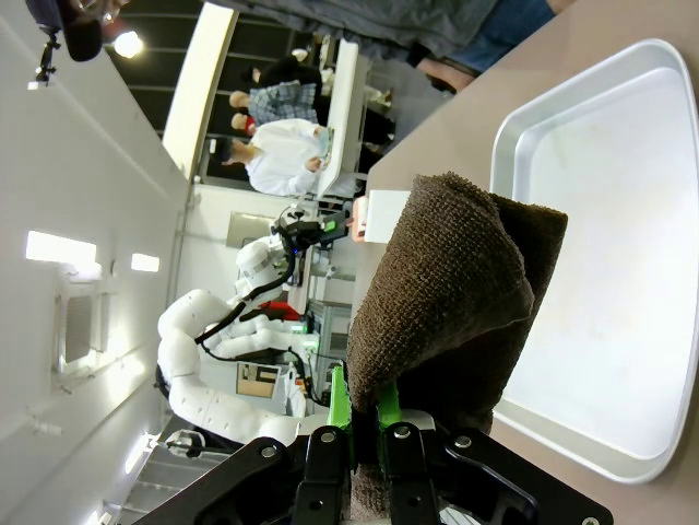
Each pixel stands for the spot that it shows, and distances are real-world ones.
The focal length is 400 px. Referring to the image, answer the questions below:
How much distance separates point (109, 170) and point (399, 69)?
3005 mm

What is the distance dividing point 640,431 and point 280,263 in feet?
3.47

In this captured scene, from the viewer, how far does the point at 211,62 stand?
17.466 feet

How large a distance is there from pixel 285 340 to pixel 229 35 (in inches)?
214.68

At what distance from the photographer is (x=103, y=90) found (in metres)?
2.54

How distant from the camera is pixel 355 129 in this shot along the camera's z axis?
6.403 feet

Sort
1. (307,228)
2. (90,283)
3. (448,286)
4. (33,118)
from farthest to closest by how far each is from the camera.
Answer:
(90,283) > (33,118) > (307,228) > (448,286)

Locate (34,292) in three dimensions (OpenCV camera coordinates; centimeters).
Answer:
(-200.6, 14.2, 196.3)

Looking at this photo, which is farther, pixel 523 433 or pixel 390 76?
pixel 390 76

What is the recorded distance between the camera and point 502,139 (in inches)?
18.22

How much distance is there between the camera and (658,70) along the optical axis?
0.24 meters

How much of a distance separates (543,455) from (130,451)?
14.949ft

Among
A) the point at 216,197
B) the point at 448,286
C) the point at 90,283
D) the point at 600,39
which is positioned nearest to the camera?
the point at 448,286

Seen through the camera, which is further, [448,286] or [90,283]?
[90,283]

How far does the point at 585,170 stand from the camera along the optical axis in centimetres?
33.9

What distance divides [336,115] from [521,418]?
204.9 centimetres

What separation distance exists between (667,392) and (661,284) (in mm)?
83

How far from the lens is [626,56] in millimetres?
260

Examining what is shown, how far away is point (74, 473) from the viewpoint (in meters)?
2.31

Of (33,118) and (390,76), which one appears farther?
(390,76)

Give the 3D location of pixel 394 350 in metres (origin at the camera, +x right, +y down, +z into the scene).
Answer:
(0.014, 0.024, 0.119)

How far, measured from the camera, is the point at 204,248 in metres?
5.61

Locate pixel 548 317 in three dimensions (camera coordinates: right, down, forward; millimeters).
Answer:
(205, 49, 376)
